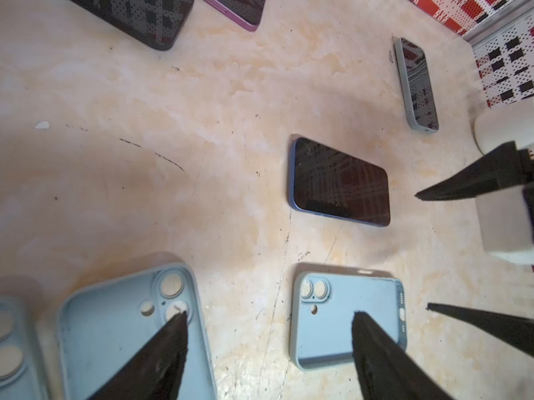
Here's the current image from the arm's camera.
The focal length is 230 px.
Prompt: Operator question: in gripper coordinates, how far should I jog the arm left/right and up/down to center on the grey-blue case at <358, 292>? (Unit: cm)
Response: right 9.4 centimetres, down 10.2 centimetres

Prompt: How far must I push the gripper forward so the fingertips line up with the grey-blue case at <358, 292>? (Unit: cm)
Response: 10.8 centimetres

